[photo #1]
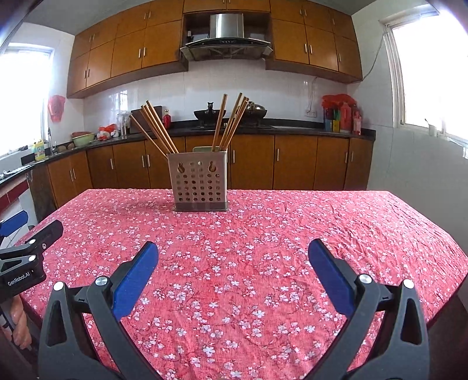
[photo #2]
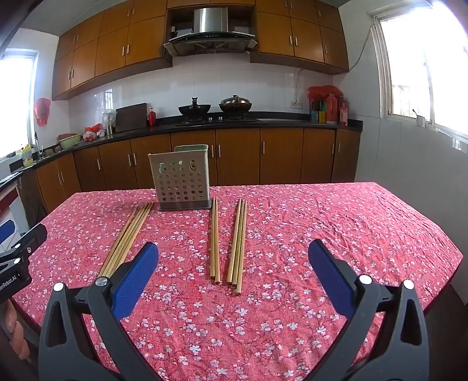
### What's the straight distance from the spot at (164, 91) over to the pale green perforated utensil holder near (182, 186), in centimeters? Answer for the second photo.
185.9 cm

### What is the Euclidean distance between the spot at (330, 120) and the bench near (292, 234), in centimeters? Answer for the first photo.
197.8 cm

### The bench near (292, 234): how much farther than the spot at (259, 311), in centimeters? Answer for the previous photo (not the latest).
15.3 cm

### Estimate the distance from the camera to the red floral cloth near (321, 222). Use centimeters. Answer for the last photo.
36.5 cm

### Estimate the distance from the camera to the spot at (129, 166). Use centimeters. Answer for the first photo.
150.7 cm

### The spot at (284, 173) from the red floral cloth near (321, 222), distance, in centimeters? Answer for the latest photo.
134.2 cm

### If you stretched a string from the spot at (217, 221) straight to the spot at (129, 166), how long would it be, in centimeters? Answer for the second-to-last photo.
150.0 cm

